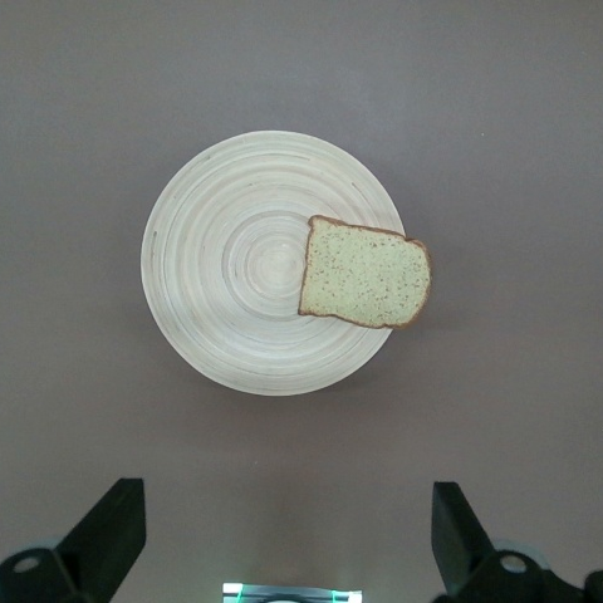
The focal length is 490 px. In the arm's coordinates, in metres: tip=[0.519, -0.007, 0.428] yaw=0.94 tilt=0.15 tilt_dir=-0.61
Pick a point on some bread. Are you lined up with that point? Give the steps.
Bread: pixel (366, 275)
Where the gripper would land: (311, 276)
Gap right in the image ≈ 0.062 m
Gap up in the image ≈ 0.003 m
Image right, in the arm's axes = (cos(yaw), sin(yaw)) = (cos(0.94), sin(0.94)) = (0.590, 0.808)
Image up, in the arm's axes = (-sin(yaw), cos(yaw)) = (-0.808, 0.590)
Move = gap right * image right + gap up * image up = 0.062 * (0.590, 0.808) + 0.003 * (-0.808, 0.590) = (0.034, 0.052) m
Target = tip + move = (0.519, -0.007) + (0.034, 0.052) = (0.553, 0.045) m
Length of the move = sqrt(0.034^2 + 0.052^2) = 0.062 m
Lined up (within 0.02 m)? 0.062 >= 0.02, so no
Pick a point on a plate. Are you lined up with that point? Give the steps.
Plate: pixel (224, 244)
Where the gripper would land: (311, 276)
Gap right in the image ≈ -0.100 m
Gap up in the image ≈ 0.037 m
Image right, in the arm's axes = (cos(yaw), sin(yaw)) = (cos(0.94), sin(0.94)) = (0.590, 0.808)
Image up, in the arm's axes = (-sin(yaw), cos(yaw)) = (-0.808, 0.590)
Move = gap right * image right + gap up * image up = -0.100 * (0.590, 0.808) + 0.037 * (-0.808, 0.590) = (-0.089, -0.059) m
Target = tip + move = (0.519, -0.007) + (-0.089, -0.059) = (0.430, -0.066) m
Length of the move = sqrt((-0.089)^2 + (-0.059)^2) = 0.107 m
Lined up (within 0.02 m)? 0.107 >= 0.02, so no
